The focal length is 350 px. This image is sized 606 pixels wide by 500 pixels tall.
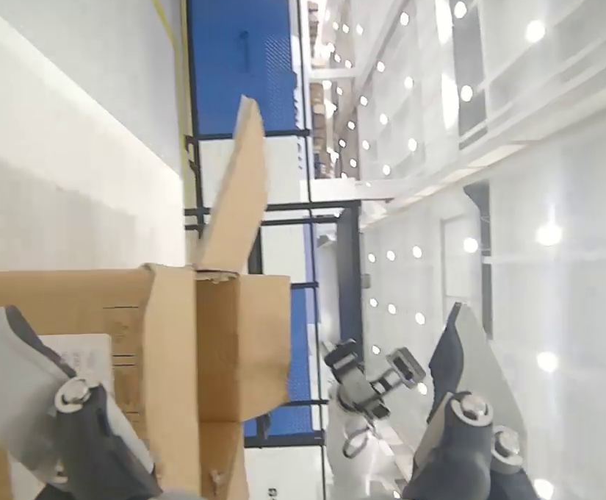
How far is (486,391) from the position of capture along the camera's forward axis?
8.9 centimetres

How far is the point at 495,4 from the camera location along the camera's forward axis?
15.796 ft

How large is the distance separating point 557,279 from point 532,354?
1017 millimetres

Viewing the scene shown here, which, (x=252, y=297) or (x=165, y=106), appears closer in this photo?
(x=252, y=297)

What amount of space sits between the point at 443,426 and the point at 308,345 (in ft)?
11.19

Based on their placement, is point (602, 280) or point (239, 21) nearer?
point (239, 21)

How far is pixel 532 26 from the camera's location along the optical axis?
4583 mm

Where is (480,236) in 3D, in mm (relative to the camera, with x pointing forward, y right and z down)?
(5545, 2703, -202)

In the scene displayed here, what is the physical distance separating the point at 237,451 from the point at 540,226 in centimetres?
559.1

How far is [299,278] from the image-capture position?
133.88 inches

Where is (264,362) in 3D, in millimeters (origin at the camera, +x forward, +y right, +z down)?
(551, -61, 181)

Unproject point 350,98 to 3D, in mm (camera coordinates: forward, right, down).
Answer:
(6147, 782, -2493)

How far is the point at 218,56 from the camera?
3.27m

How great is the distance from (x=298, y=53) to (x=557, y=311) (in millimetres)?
4283

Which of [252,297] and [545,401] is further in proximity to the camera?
[545,401]

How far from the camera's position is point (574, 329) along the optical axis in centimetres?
422.7

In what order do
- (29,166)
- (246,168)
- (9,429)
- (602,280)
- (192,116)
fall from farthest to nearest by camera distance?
(602,280) → (192,116) → (29,166) → (246,168) → (9,429)

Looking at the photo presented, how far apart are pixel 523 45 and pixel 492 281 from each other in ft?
10.23

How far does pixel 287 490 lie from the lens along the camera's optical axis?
319.5 centimetres

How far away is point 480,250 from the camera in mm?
5511

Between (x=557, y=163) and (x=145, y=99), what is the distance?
5152 mm

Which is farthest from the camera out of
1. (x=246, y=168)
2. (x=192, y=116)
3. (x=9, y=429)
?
(x=192, y=116)
